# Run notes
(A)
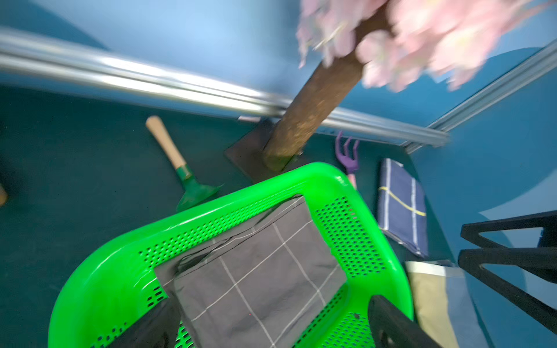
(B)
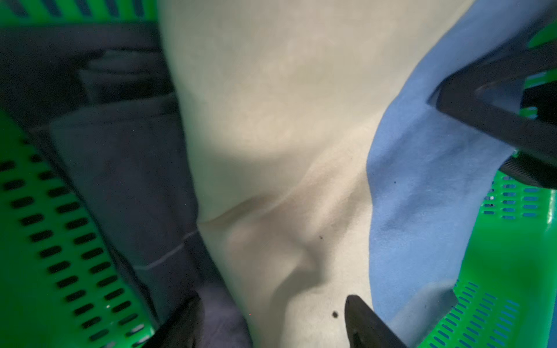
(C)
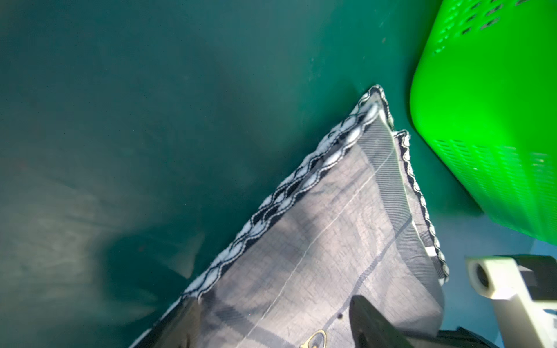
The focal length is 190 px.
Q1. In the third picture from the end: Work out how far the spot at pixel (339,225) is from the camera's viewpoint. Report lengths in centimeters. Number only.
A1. 34.5

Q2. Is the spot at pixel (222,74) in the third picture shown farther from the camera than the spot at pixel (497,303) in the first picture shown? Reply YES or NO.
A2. NO

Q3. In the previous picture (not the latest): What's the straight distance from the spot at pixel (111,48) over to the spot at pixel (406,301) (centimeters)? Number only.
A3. 20.0

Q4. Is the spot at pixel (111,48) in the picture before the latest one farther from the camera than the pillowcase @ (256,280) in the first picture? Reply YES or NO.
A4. NO

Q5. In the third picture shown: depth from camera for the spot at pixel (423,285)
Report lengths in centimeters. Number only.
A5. 16.9

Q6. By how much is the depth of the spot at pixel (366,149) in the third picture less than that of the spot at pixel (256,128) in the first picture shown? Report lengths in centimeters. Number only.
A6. 26.9

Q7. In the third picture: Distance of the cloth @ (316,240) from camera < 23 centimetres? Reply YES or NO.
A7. YES

